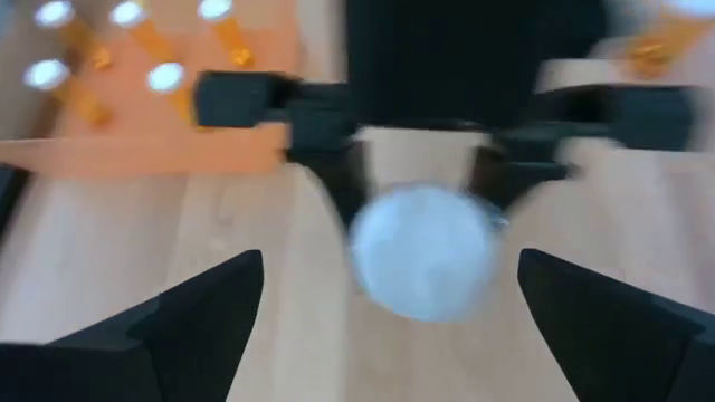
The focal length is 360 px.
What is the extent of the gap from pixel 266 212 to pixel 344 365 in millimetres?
131

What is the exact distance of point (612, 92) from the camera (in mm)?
119

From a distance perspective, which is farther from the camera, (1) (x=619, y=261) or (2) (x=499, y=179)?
(1) (x=619, y=261)

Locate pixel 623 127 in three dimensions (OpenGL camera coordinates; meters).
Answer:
(0.087, 0.025, -0.118)

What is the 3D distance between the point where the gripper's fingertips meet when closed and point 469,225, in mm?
31

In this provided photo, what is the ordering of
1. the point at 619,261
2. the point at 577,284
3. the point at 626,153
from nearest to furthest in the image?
1. the point at 577,284
2. the point at 619,261
3. the point at 626,153

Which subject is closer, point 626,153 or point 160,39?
point 626,153

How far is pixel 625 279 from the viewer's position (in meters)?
0.244

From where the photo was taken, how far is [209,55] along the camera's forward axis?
1.204ft

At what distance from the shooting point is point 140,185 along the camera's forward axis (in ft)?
1.032

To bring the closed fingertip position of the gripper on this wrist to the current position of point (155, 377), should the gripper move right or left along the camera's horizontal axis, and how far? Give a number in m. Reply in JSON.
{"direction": "left", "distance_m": 0.045}

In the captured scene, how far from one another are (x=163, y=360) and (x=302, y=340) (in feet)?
0.658

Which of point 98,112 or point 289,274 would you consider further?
point 98,112

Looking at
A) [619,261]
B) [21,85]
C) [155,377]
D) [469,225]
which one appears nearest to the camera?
[155,377]

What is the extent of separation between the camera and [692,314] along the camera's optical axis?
0.065 m

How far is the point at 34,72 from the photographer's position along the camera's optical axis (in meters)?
0.293

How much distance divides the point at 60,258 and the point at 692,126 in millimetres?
403

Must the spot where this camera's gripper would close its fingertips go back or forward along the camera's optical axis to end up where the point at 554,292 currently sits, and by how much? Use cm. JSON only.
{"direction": "back", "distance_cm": 1.9}

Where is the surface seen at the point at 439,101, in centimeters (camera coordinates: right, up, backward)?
(1.8, 2.3, -8.2)

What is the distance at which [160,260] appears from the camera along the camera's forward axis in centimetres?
28.5

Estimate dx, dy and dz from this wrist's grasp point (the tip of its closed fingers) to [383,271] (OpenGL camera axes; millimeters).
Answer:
(-2, -3, -12)

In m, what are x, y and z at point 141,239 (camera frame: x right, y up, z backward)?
(-0.180, -0.029, -0.294)

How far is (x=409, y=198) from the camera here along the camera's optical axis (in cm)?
12.5

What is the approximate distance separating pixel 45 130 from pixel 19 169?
4.5 cm

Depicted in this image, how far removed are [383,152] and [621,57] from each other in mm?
227

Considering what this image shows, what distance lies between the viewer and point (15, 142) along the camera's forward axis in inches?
10.35

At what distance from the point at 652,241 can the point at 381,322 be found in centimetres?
19.9
